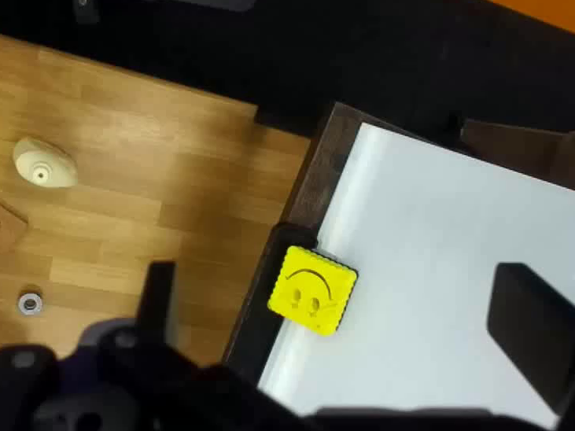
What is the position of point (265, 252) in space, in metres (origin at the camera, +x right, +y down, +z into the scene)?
(-0.017, 0.028, 0.436)

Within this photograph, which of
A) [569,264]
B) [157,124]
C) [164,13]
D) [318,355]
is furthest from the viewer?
[164,13]

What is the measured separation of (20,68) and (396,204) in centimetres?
36.5

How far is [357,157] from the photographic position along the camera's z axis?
435 mm

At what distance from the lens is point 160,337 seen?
11.8 cm

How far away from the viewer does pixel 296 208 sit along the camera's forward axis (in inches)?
17.34

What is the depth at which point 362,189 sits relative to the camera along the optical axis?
1.416ft

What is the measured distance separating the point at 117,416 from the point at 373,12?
140.0cm

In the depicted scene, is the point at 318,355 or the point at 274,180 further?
the point at 274,180

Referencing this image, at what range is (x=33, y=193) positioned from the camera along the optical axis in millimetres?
552

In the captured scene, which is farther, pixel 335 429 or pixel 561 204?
pixel 561 204

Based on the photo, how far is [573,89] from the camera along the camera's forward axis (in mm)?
1629

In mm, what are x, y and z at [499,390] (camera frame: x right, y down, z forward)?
(132, 110, 378)

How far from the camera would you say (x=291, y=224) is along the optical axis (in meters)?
0.433

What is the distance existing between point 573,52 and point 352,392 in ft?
4.837

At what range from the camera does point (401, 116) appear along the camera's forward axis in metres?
1.483

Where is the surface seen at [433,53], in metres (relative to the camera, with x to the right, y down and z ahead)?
(0.355, -0.399, 1.467)

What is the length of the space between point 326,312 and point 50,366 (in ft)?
1.055

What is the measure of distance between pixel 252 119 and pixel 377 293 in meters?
0.268

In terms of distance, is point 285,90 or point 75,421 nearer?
point 75,421

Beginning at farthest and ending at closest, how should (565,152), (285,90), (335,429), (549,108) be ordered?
1. (549,108)
2. (285,90)
3. (565,152)
4. (335,429)

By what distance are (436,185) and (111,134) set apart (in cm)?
32.5

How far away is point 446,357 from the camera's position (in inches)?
15.52
